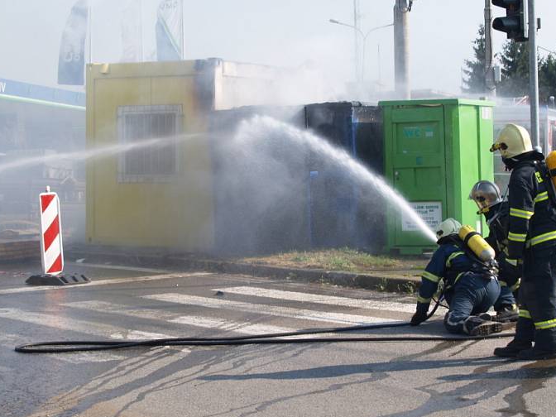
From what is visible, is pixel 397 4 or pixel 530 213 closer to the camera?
pixel 530 213

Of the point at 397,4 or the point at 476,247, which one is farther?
the point at 397,4

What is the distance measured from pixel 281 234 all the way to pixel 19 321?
17.0 ft

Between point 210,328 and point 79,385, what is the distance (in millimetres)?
2019

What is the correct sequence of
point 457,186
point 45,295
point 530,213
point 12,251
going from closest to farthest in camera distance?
point 530,213
point 45,295
point 457,186
point 12,251

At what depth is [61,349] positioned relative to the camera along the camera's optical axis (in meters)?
6.50

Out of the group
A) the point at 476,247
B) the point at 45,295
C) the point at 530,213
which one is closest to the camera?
the point at 530,213

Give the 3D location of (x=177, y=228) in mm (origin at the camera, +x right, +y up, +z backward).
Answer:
(-1657, -334, -13509)

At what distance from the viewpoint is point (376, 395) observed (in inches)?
200

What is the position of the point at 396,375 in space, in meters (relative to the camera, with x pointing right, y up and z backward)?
(0.81, -1.14, -5.57)

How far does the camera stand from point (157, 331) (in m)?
7.28

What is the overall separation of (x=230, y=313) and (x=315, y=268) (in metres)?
2.81

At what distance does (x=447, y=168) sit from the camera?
11322 mm

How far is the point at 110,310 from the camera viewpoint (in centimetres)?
838

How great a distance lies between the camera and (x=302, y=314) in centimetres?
806

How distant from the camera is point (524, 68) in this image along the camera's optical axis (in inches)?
1427

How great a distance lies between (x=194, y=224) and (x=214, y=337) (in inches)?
262

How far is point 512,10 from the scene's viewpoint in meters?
10.5

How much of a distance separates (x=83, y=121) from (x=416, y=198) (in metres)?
36.7

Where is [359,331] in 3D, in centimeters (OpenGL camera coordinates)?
(71, -107, -709)

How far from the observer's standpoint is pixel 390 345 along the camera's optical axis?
6501 millimetres

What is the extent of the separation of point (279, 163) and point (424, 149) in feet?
7.15
